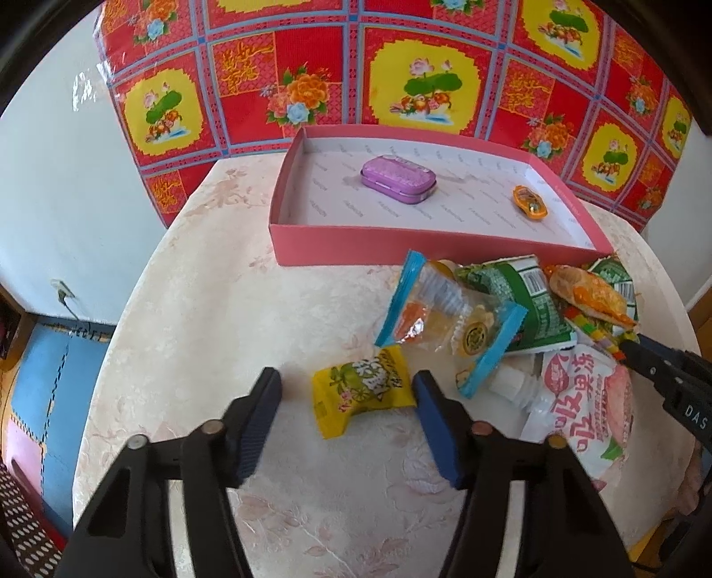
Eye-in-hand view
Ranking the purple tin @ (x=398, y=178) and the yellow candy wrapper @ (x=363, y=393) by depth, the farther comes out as the purple tin.
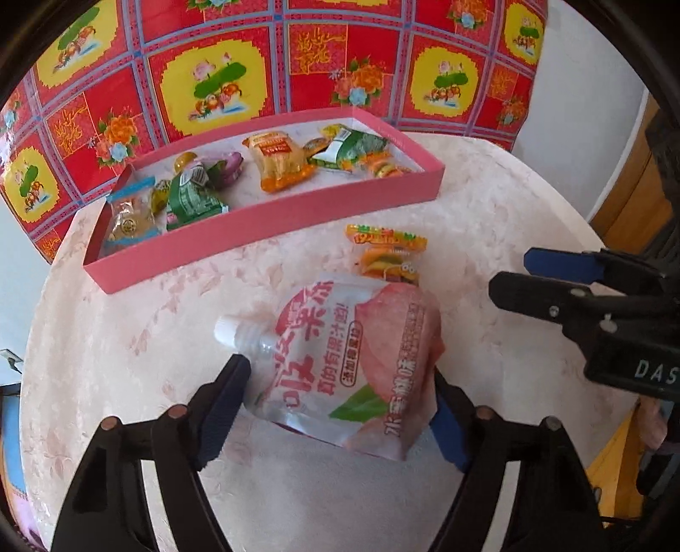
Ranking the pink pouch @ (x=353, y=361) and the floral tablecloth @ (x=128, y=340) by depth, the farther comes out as the floral tablecloth.
